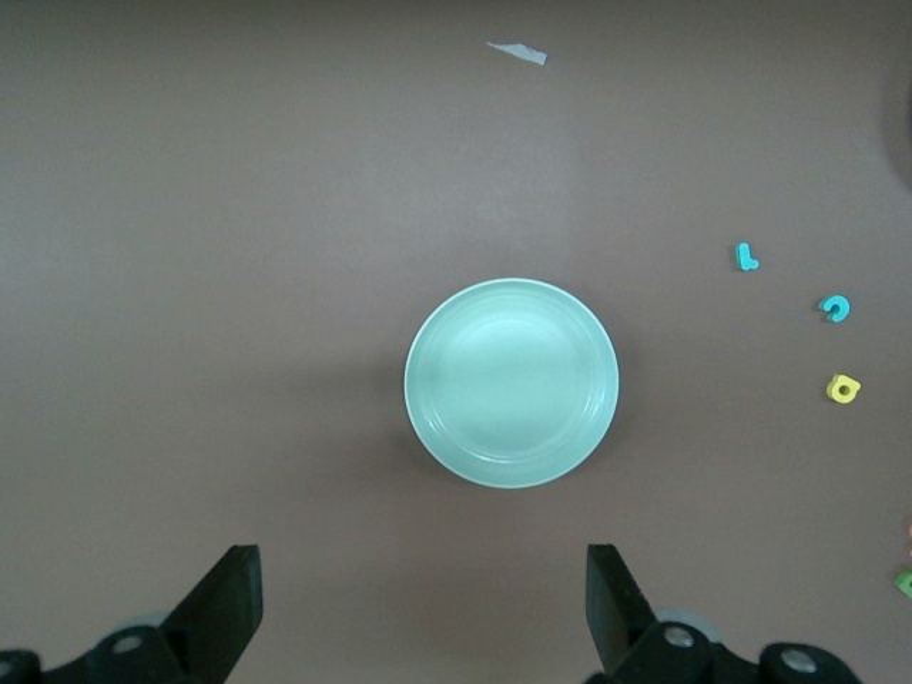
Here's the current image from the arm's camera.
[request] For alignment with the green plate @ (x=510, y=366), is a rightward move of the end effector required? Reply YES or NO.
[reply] YES
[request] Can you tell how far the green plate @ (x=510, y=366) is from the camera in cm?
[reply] 52.9 cm
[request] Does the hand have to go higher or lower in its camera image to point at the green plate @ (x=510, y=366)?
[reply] up
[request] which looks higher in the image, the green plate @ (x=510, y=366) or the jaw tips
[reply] the green plate @ (x=510, y=366)
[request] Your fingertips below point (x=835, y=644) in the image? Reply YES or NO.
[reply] NO
